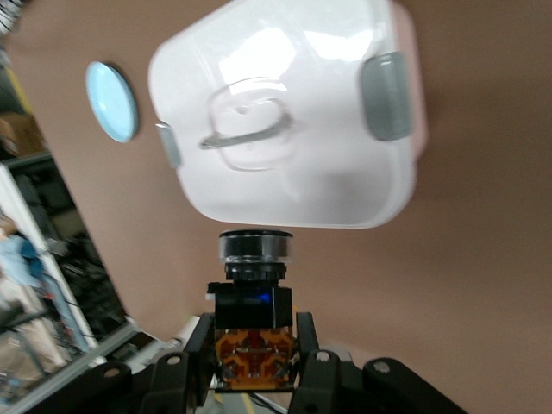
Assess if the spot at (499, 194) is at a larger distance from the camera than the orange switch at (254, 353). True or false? True.
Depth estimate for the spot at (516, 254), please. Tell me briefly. 387 mm or so.
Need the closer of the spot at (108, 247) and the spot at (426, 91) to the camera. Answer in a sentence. It looks like the spot at (426, 91) is nearer.
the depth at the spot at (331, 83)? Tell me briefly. Somewhere near 284 mm.
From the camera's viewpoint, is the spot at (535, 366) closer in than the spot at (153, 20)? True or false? True.
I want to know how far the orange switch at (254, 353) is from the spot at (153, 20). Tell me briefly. About 668 mm, straight-line.
